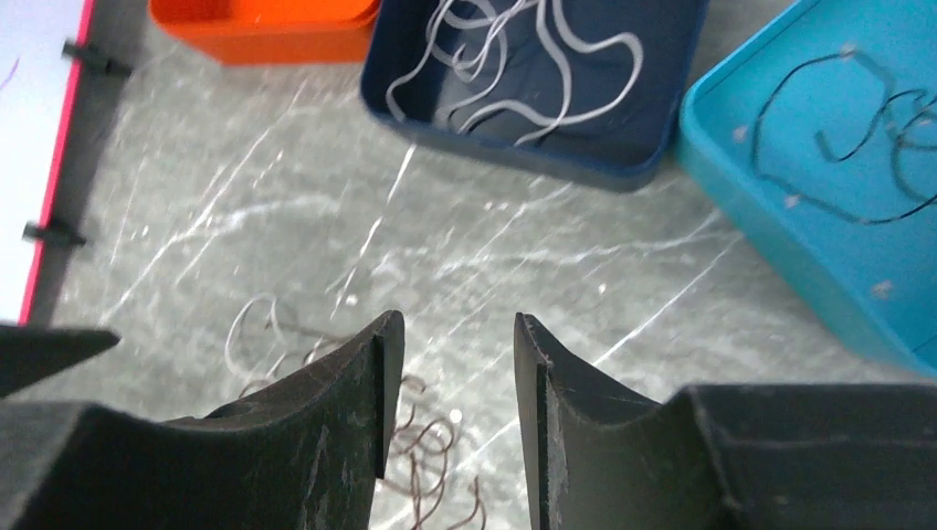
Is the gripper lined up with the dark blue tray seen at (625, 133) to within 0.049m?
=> No.
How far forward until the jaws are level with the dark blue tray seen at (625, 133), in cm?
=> About 17.7cm.
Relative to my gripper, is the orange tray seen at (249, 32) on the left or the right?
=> Going by the photo, left.
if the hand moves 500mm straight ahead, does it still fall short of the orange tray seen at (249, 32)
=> No.
